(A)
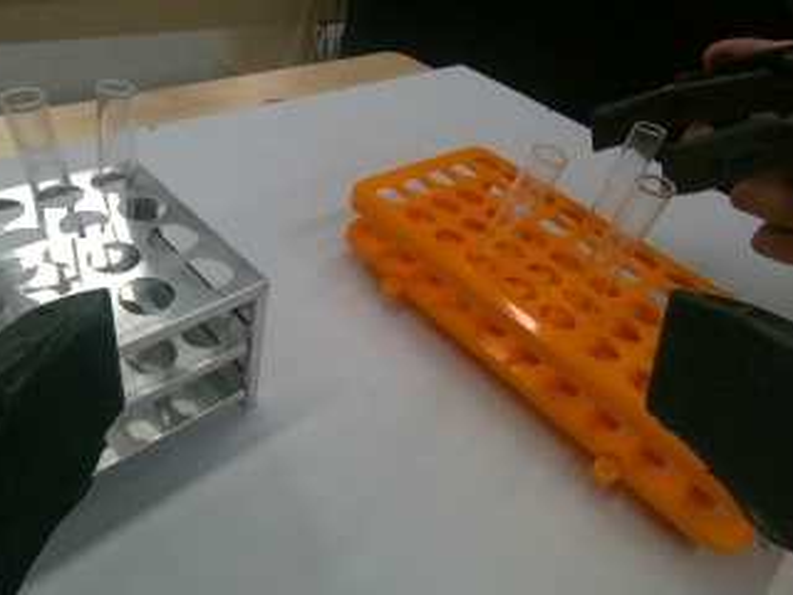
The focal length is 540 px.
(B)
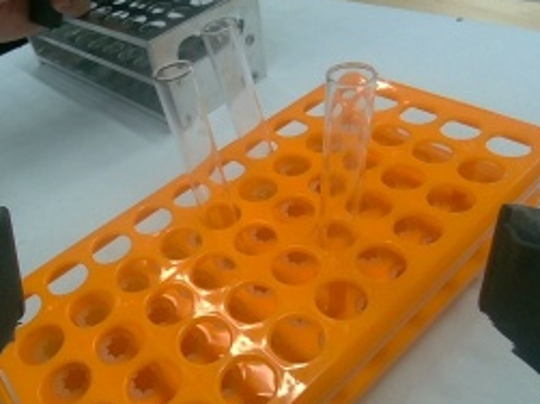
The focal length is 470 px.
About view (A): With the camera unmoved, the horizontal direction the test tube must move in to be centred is right.
